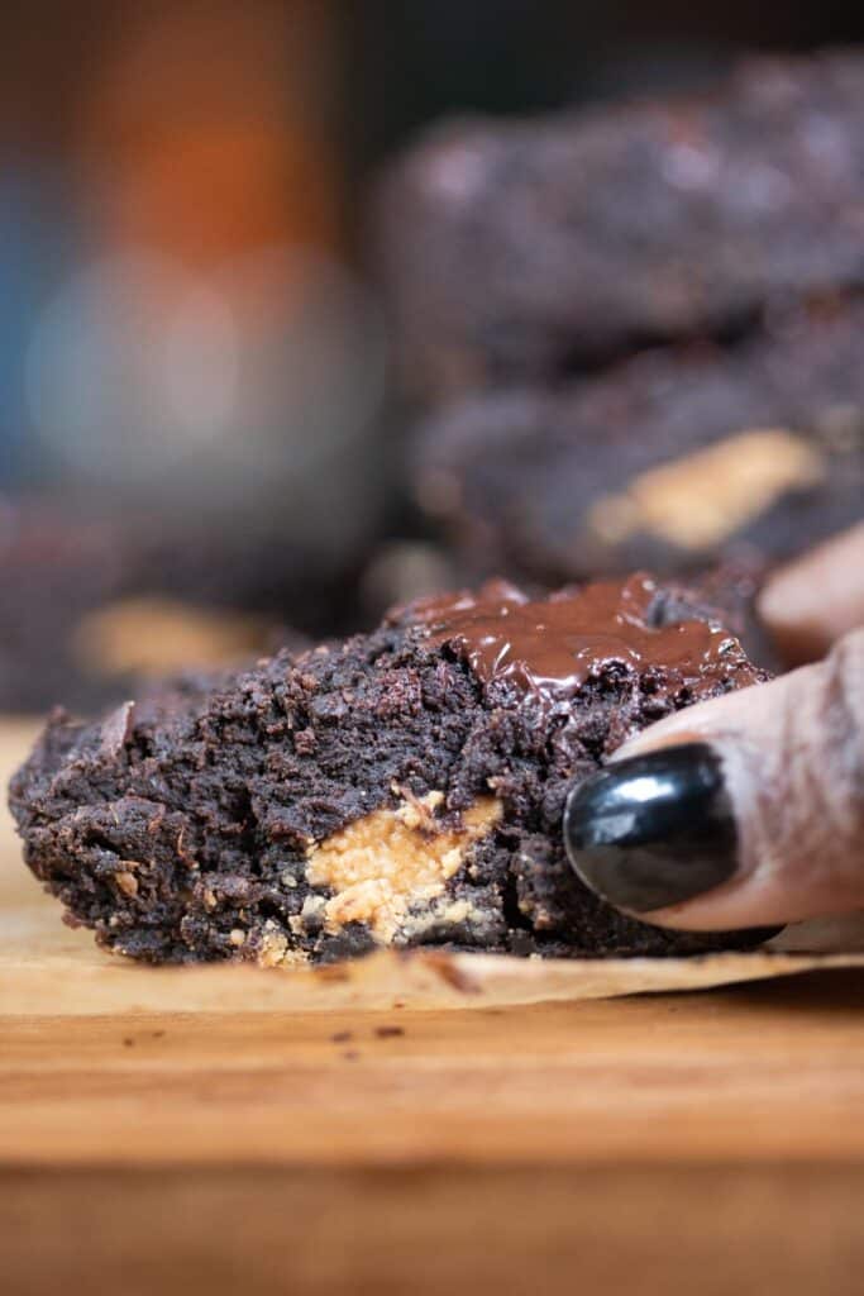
> Give me the range from the camera to the brownie at (373, 787). In centimetres, please. Format: JSON
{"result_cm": 14.8}
